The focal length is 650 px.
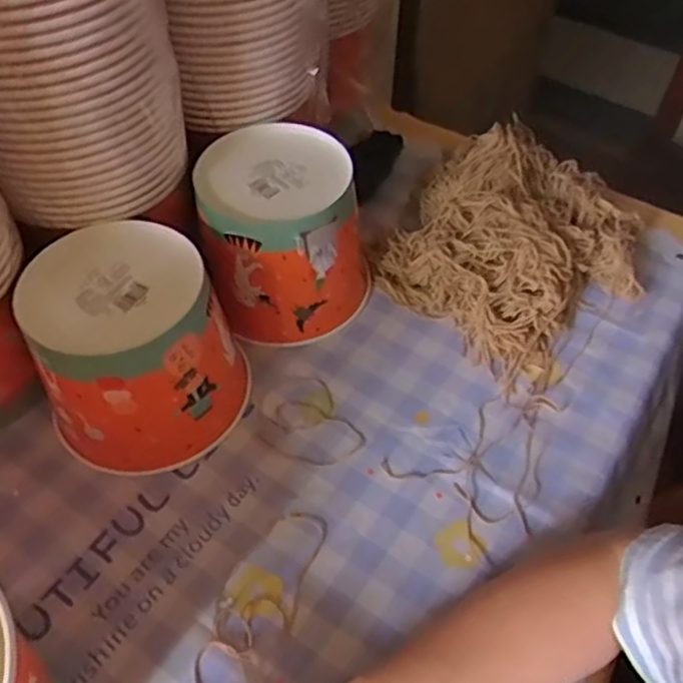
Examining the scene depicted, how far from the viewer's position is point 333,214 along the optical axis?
520mm

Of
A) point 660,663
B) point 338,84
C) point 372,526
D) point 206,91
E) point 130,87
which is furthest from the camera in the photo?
point 338,84

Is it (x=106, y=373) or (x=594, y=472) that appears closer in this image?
(x=106, y=373)

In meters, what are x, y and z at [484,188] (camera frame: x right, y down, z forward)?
(0.144, -0.154, 0.652)

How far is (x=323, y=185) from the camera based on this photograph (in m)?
0.532

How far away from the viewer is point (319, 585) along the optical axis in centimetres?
46.3

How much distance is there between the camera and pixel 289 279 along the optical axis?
54.4 centimetres

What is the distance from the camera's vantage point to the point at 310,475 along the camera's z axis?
1.686 ft

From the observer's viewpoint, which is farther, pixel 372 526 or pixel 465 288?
pixel 465 288

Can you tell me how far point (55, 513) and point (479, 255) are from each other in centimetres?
41.5

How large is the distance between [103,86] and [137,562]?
331 mm

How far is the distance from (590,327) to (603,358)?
0.035 metres

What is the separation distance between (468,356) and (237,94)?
0.305 meters

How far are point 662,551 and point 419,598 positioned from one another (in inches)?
6.45

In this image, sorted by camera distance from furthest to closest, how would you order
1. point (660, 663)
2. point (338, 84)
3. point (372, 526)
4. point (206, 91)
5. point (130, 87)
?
point (338, 84), point (206, 91), point (372, 526), point (130, 87), point (660, 663)

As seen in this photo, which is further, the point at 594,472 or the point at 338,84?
the point at 338,84

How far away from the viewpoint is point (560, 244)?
1.992ft

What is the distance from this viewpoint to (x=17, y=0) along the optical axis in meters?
0.367

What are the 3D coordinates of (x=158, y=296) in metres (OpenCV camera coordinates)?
(-0.130, -0.032, 0.461)

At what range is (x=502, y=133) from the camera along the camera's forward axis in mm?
696

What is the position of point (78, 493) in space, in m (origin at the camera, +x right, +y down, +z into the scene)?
(-0.204, 0.118, 0.502)

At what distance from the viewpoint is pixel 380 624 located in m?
0.446

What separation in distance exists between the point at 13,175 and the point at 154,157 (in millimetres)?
99
